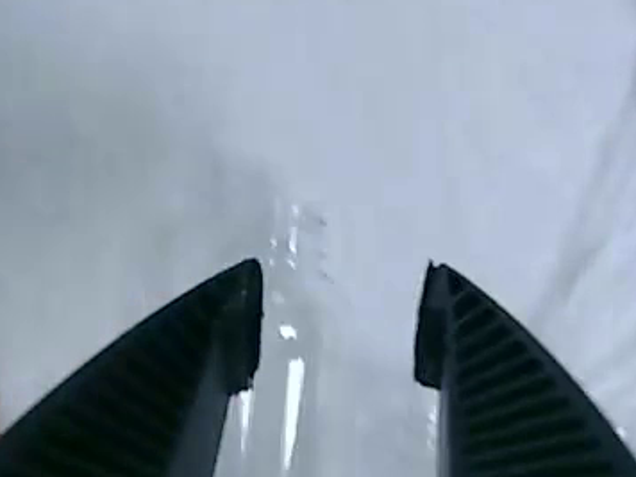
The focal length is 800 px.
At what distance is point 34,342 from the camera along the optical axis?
8.24 inches

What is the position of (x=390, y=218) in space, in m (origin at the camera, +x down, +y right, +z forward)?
(-0.005, 0.019, 0.208)

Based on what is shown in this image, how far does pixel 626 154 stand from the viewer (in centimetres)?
20.7

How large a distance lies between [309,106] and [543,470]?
13.3 cm

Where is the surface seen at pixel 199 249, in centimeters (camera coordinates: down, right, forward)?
(0.3, -3.1, 20.8)

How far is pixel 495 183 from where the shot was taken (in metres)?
0.207

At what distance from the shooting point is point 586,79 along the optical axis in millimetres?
206

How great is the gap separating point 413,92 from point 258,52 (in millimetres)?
41

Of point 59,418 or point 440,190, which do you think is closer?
point 59,418

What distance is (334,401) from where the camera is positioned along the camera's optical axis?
21.0cm

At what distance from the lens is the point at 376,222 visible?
20.8cm

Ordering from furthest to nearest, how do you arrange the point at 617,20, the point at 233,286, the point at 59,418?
the point at 617,20 → the point at 233,286 → the point at 59,418

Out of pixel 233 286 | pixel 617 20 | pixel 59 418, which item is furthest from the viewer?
pixel 617 20

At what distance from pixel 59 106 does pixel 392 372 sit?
110mm

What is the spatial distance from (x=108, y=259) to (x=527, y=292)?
10.9cm

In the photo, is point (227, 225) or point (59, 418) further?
point (227, 225)

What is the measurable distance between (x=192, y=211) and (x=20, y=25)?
0.065 m

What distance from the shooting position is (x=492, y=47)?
0.675 feet

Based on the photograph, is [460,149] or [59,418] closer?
[59,418]

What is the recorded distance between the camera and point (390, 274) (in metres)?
0.209

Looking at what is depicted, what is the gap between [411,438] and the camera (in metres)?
0.210

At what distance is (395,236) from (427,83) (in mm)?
41

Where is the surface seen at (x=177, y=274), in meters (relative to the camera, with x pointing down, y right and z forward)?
(0.009, -0.036, 0.209)
